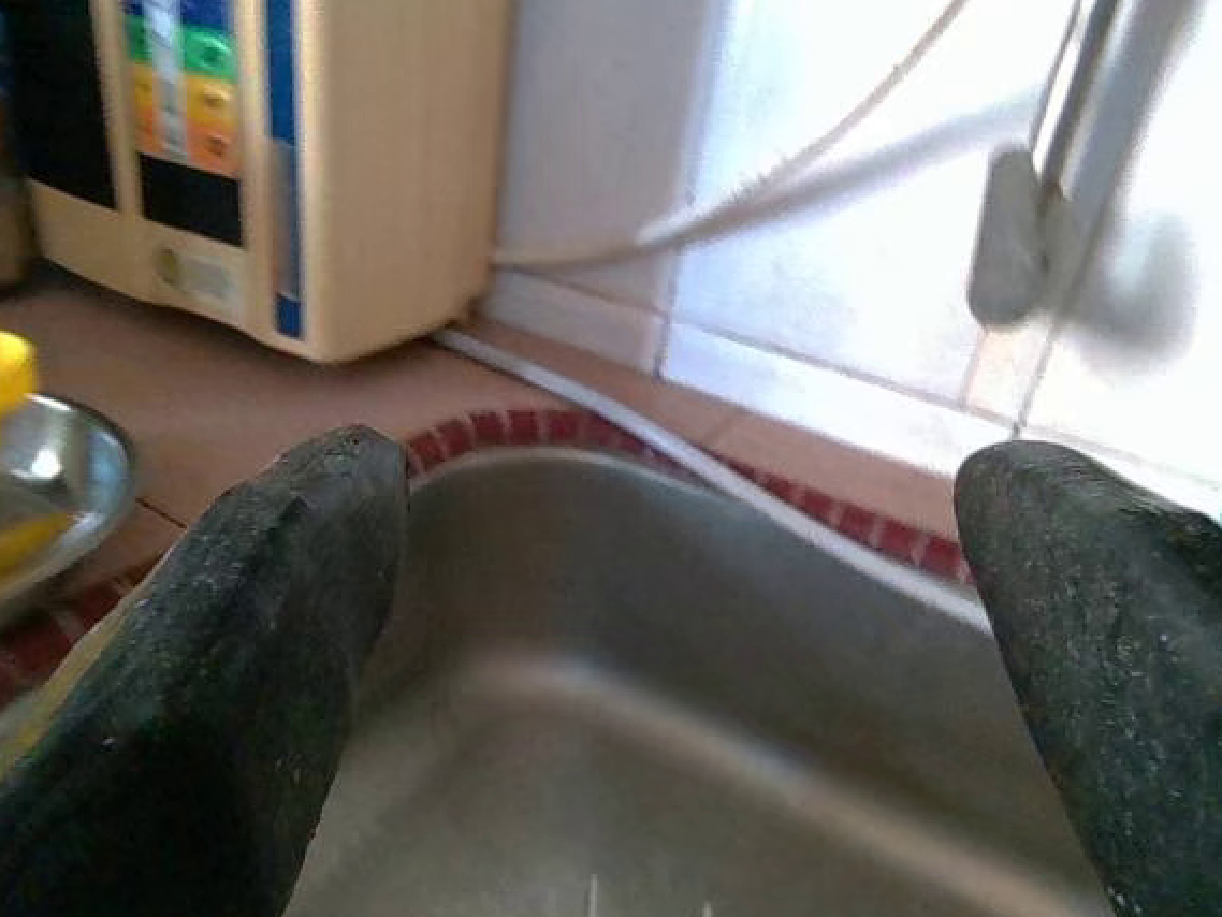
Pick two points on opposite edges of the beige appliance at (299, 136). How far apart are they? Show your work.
Physical size ~ 24.2 cm
Edges: (20, 136), (499, 136)
Size in pixels = 499 - 20 = 479 px
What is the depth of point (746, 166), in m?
0.427
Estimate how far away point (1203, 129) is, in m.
0.336
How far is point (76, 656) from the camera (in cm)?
6.0
